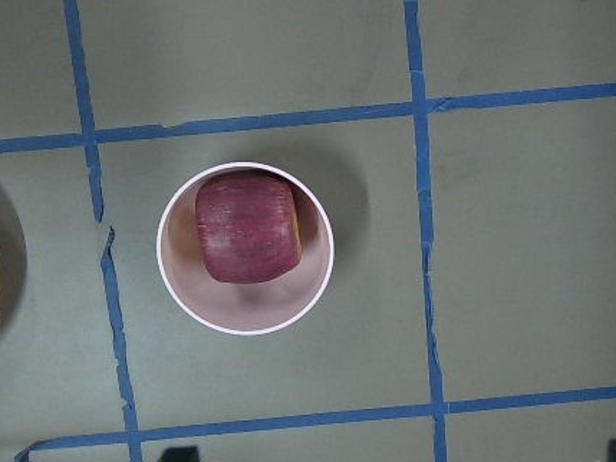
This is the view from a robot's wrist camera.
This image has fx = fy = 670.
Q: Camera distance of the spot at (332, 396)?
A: 0.526 m.
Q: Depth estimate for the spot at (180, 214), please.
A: 0.464 m.
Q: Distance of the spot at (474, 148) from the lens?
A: 0.484 m.
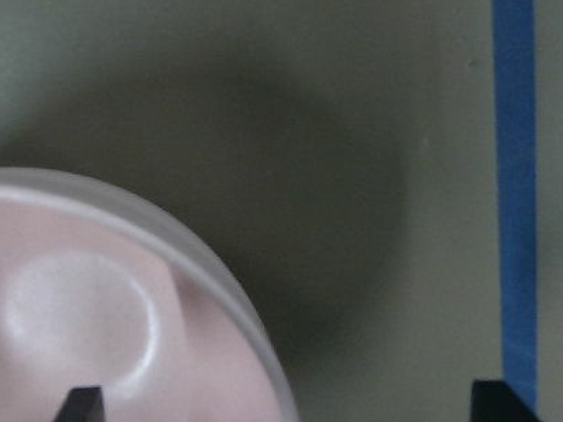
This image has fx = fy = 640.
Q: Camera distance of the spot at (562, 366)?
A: 0.188 m.
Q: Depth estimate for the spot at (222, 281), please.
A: 0.148 m.
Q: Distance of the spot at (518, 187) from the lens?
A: 0.168 m.
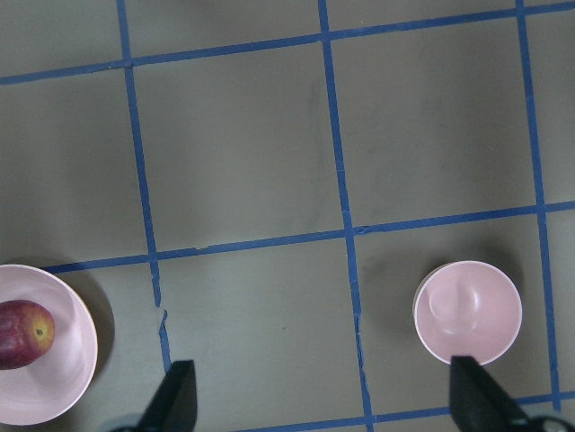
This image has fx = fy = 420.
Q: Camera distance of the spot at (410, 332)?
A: 0.515 m.
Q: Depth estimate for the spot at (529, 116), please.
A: 0.496 m.
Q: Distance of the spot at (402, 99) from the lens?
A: 0.497 m.
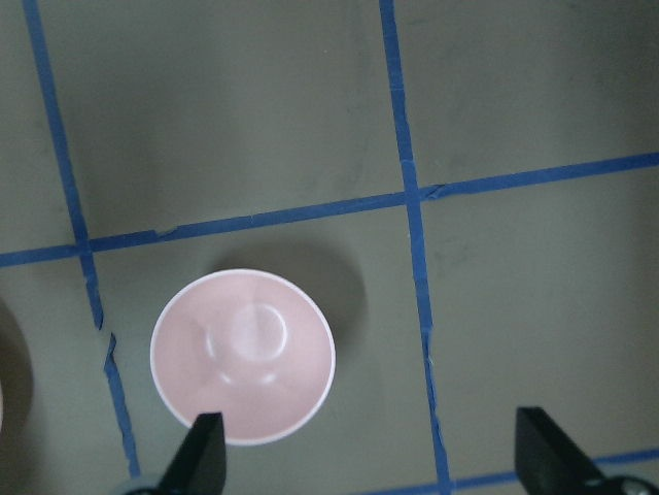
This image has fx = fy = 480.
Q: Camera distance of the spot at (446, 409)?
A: 0.374 m.
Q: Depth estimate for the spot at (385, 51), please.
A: 0.330 m.
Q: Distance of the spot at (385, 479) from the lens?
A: 0.383 m.
